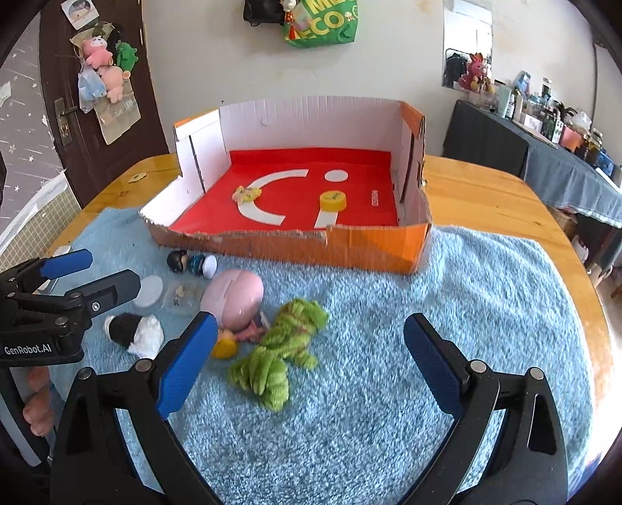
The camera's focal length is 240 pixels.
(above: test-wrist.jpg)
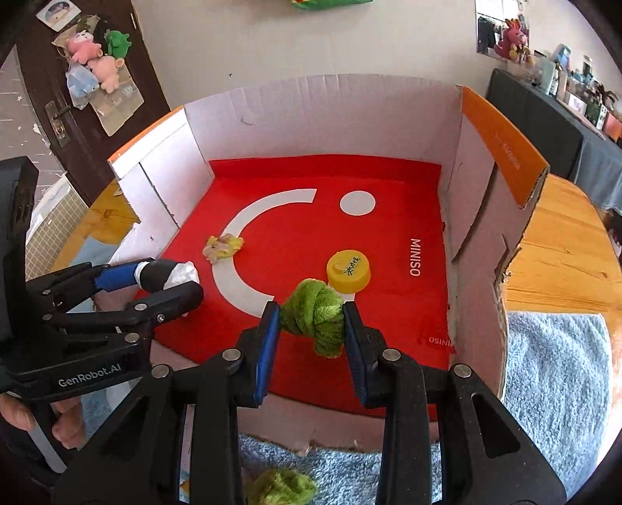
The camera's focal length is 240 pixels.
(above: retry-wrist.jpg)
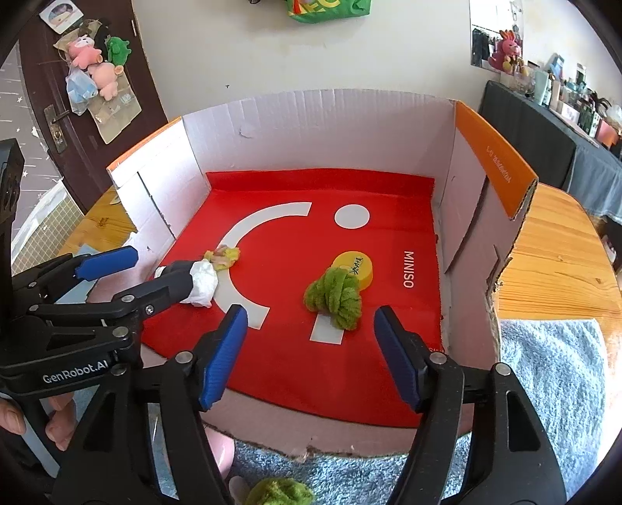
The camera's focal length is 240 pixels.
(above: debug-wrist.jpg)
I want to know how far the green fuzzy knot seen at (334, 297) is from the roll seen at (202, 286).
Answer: That's roughly 0.097 metres.
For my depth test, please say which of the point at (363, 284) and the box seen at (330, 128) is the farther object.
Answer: Probably the box seen at (330, 128).
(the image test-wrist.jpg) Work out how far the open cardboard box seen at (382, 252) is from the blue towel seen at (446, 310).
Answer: I'd say 0.071 metres.
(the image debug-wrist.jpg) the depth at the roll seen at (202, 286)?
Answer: Roughly 0.164 metres from the viewpoint.
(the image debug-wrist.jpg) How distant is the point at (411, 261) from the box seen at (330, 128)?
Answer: About 0.137 metres, straight-line.
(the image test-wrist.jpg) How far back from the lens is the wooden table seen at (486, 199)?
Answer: The depth is 0.286 metres.
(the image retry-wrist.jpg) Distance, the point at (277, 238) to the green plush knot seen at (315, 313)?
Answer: Roughly 0.109 metres in a straight line.
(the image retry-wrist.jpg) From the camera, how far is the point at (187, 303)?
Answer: Maybe 0.131 metres.
